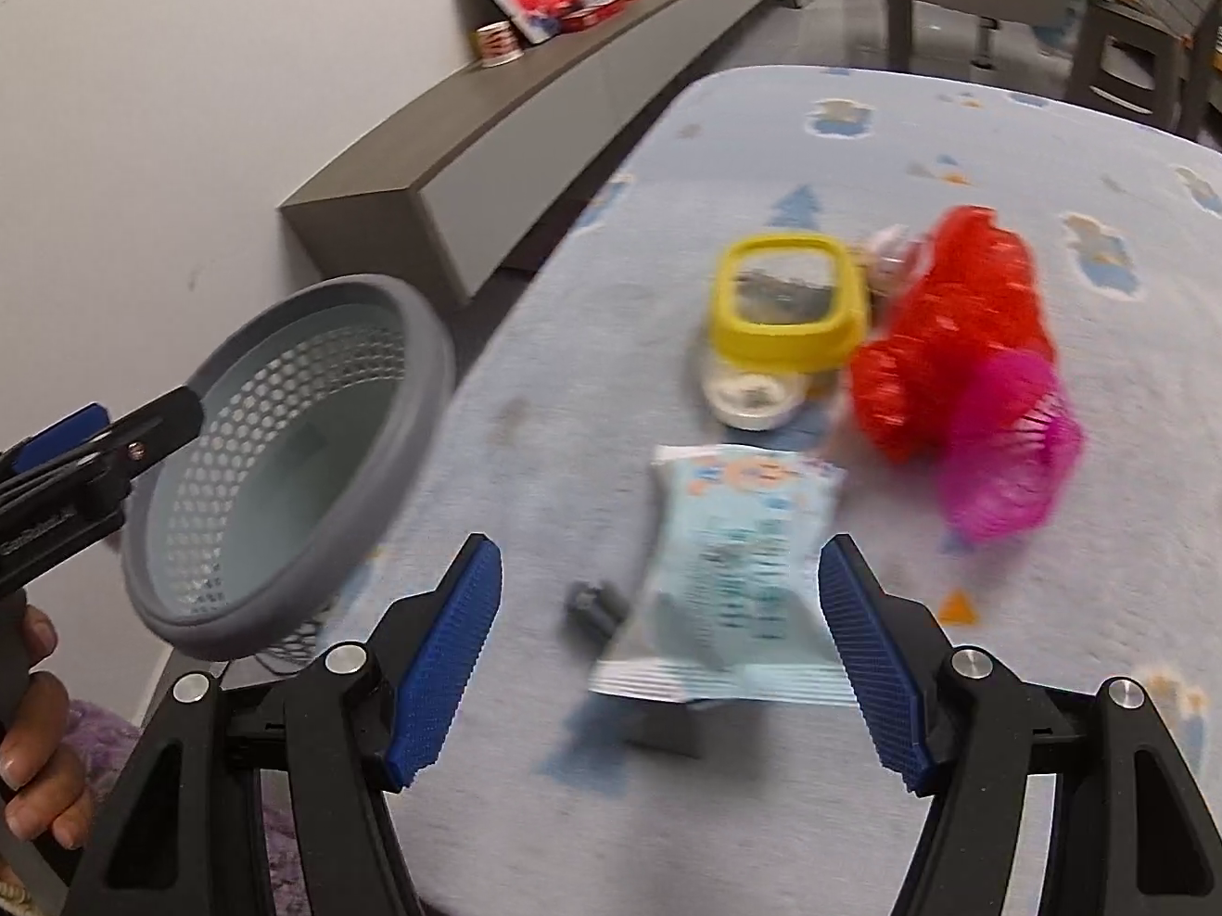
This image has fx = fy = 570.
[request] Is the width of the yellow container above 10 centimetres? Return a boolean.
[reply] False
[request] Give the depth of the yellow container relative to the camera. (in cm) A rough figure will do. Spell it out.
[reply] Twenty-two centimetres
